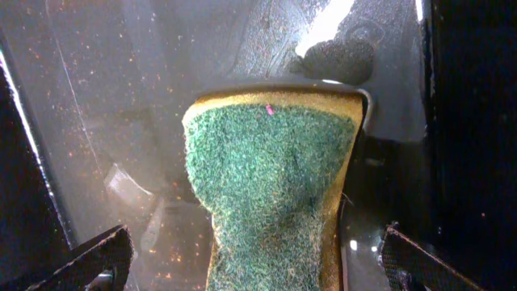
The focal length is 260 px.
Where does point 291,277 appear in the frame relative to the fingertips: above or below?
below
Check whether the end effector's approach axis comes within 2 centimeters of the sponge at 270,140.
no
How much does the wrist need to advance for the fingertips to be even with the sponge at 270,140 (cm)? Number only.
1.3
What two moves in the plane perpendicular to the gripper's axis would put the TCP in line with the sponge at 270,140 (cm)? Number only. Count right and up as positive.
[0.5, 3.4]
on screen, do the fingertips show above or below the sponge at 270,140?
below
